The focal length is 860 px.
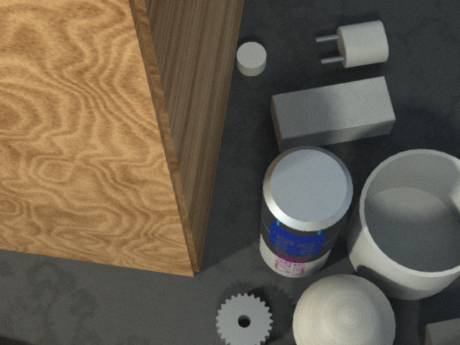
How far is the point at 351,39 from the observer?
2.165ft

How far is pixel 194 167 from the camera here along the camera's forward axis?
19.28 inches

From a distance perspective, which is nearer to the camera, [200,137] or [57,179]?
[57,179]

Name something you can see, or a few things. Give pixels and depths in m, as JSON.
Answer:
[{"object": "ball", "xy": [343, 313], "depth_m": 0.546}, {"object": "can", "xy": [302, 209], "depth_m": 0.501}]

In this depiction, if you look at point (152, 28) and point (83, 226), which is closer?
point (152, 28)

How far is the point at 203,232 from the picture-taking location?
24.26 inches

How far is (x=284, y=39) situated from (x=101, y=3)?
0.433 meters

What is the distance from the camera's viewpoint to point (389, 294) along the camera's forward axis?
611 mm

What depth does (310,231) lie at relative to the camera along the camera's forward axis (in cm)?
50.1

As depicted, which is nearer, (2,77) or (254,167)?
(2,77)

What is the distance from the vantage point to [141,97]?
330mm

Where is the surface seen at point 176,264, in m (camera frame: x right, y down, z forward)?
(-0.037, 0.063, 0.594)

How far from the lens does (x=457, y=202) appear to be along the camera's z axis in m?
0.615

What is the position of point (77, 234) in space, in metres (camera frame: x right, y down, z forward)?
(-0.098, 0.040, 0.556)

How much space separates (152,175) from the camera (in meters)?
0.419

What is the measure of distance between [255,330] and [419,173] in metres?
0.160

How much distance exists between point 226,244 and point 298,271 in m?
0.062

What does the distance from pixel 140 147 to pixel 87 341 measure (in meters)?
0.269
